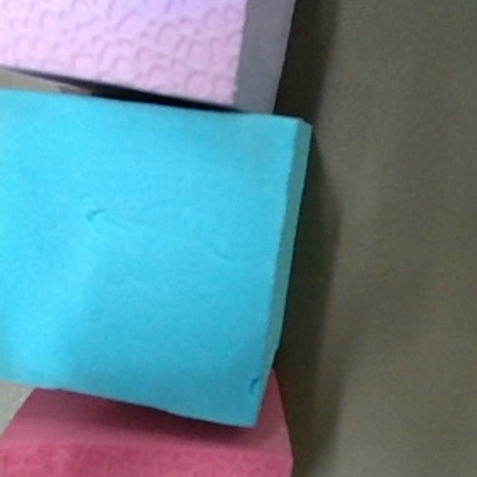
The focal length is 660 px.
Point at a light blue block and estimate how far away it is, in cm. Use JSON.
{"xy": [137, 222], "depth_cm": 12.3}
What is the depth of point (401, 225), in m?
0.17
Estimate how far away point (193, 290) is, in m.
0.12
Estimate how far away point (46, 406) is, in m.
0.14
